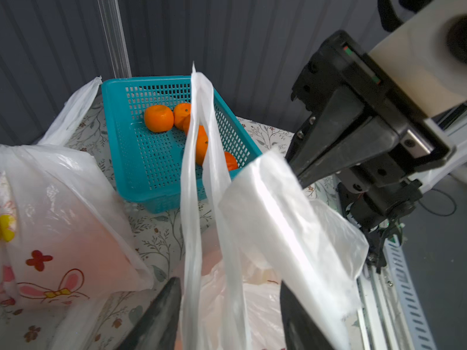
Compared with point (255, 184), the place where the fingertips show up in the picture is lower.
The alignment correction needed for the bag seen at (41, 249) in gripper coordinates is 20.6 cm to the left and 7.8 cm down.
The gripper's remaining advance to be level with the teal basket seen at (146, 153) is 38.5 cm.
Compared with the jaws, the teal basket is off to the left.
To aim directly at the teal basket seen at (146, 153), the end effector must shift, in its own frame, down.
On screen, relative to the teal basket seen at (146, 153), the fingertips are lower.
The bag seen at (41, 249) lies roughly 24.0 cm from the fingertips.
